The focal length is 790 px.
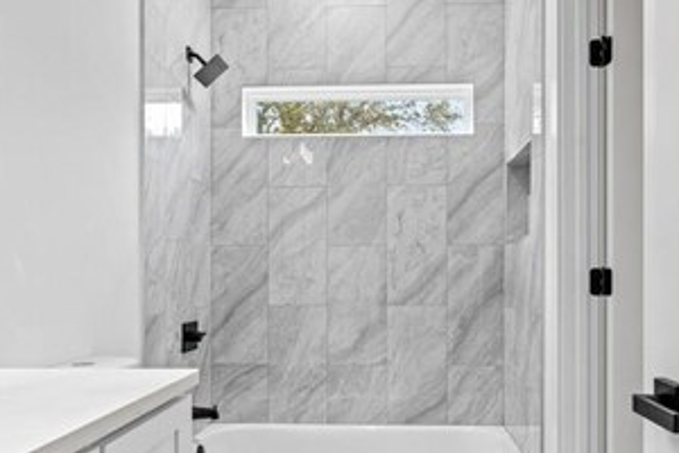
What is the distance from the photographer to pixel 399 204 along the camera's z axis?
3765 mm

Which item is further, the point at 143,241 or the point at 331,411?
the point at 331,411

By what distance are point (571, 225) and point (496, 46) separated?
1.56m

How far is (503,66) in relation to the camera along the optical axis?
12.2ft

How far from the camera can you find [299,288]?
3.79m

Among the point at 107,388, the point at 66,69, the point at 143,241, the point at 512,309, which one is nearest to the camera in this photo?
the point at 107,388

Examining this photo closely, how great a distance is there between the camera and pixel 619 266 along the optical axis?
7.85 ft

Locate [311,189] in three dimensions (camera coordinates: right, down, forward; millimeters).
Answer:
(-128, -173, 3818)

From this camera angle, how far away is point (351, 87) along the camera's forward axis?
385 centimetres

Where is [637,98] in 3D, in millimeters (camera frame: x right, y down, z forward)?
(920, -392, 2415)

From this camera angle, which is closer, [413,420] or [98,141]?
[98,141]

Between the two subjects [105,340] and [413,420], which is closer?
[105,340]

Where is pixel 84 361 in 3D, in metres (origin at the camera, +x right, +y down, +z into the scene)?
(-0.73, 0.39, 2.30)

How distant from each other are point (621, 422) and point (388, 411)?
4.91 ft

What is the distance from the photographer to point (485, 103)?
12.3 feet

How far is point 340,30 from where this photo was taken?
385cm

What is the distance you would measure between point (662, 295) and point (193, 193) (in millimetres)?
2707

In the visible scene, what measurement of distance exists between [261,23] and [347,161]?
784 mm

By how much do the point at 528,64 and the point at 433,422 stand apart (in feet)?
5.60

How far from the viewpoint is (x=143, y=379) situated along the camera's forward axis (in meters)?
1.46

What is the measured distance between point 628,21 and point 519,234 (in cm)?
116

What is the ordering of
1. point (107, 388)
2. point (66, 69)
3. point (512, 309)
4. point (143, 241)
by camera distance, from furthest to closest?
point (512, 309) > point (143, 241) > point (66, 69) > point (107, 388)

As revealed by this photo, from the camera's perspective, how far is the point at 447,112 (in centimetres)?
382
